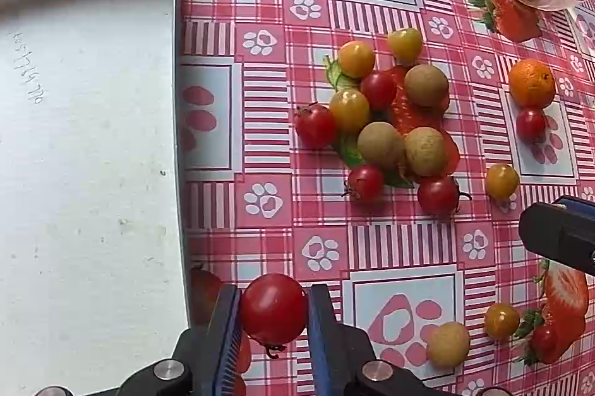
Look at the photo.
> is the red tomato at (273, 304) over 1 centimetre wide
yes
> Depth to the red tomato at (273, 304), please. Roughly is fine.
about 11 centimetres
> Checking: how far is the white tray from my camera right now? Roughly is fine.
about 17 centimetres
